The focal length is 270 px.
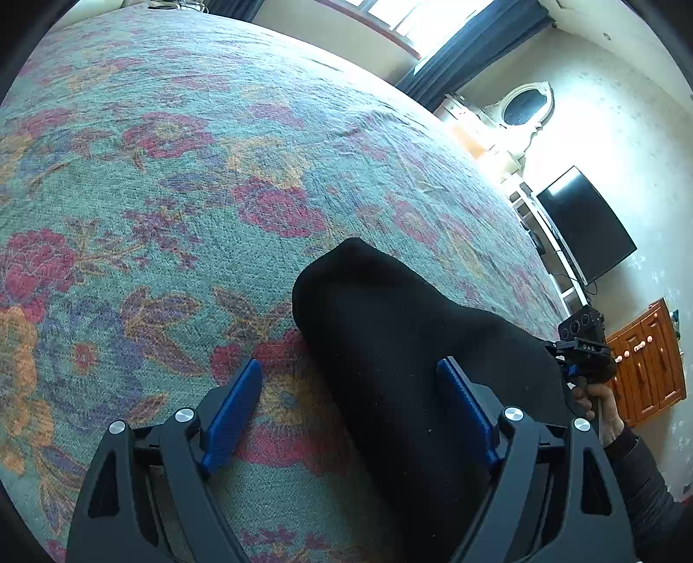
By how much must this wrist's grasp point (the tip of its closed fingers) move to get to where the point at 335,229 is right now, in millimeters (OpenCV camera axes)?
(-8, -75, 39)

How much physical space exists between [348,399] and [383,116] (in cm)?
54.3

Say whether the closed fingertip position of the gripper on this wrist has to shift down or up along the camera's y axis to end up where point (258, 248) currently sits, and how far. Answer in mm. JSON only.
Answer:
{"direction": "up", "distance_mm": 56}

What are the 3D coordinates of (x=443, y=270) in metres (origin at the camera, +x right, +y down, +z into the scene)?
(0.084, -0.018, 0.225)

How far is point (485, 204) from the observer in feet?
1.691

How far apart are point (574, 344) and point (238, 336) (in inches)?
14.76

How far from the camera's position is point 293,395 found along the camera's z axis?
0.099 meters

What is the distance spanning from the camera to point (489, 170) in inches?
70.42

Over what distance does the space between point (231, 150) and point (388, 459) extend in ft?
0.660

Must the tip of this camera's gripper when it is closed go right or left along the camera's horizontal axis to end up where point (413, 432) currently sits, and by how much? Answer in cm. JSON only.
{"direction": "right", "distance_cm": 2.4}

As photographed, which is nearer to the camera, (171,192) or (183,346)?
(183,346)

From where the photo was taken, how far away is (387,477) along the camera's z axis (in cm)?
8.2

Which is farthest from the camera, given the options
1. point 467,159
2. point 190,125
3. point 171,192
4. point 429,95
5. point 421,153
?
point 429,95

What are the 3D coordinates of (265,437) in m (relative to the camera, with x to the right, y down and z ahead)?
(-0.030, 0.054, 0.083)

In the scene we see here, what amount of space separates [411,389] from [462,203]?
1.273ft

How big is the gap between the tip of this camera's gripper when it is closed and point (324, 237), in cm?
7.4

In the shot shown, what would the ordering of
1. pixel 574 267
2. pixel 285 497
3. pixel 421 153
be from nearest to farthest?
pixel 285 497 → pixel 421 153 → pixel 574 267

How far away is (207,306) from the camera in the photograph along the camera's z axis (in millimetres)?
97

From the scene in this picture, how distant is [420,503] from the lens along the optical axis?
72mm

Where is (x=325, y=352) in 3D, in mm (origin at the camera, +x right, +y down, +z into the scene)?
(-9, 24, 103)

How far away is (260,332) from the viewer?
10.5cm

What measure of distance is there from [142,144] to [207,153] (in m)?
0.050

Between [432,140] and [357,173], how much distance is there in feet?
1.675

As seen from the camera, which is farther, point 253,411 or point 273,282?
point 273,282

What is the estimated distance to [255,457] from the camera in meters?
0.077

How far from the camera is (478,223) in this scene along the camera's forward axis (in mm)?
389

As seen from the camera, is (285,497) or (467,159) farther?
(467,159)
